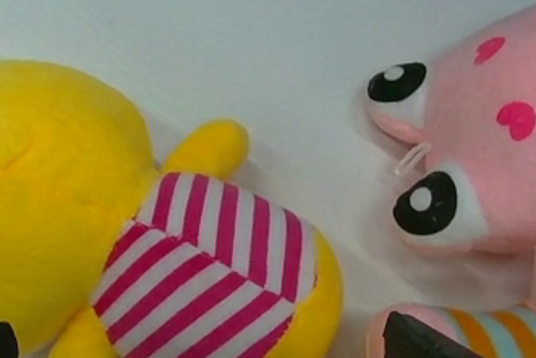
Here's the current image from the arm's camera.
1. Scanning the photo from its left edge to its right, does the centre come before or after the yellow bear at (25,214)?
after
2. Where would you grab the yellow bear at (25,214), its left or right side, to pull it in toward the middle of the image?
right
